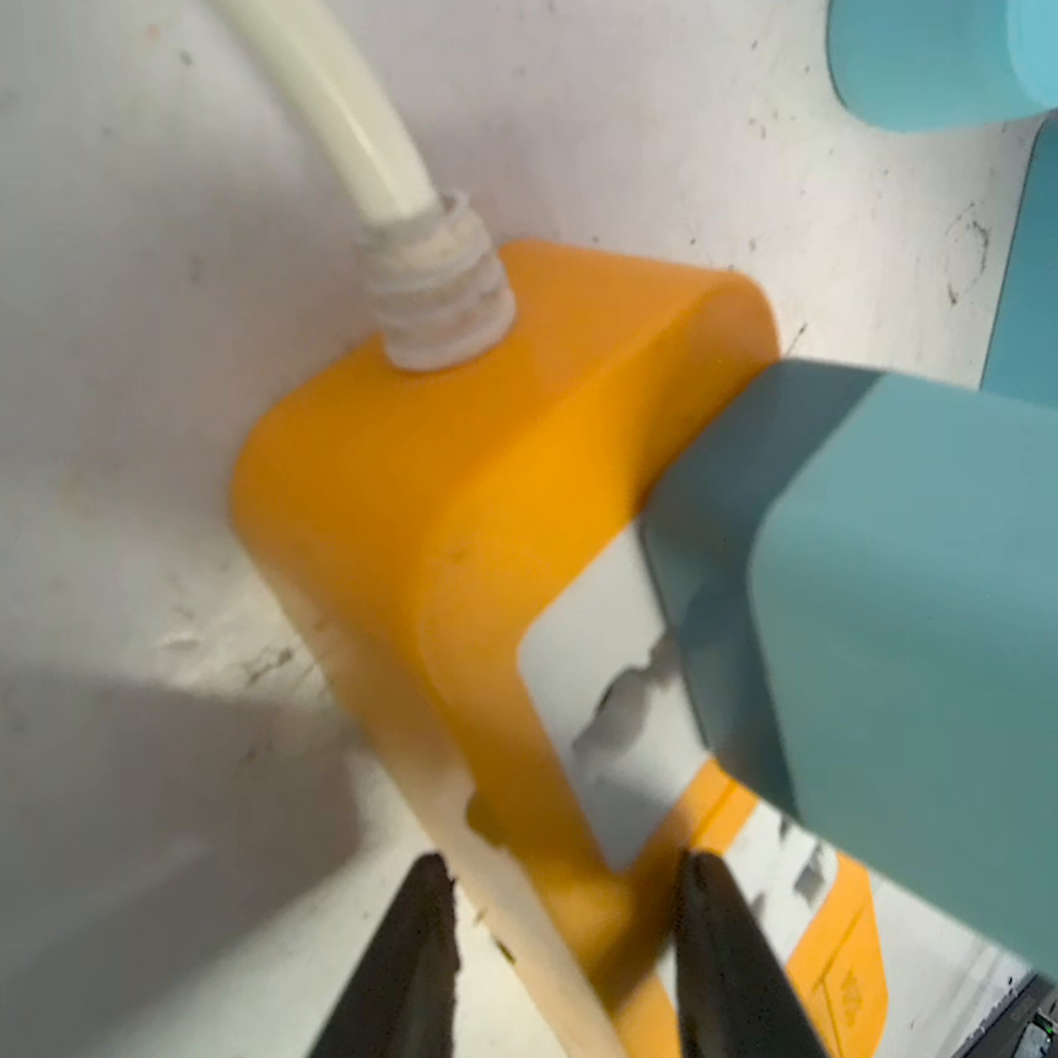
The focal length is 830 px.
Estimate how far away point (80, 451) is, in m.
0.071
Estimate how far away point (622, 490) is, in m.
0.073
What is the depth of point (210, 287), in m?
0.076
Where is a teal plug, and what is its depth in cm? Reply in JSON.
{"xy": [997, 606], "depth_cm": 5.5}
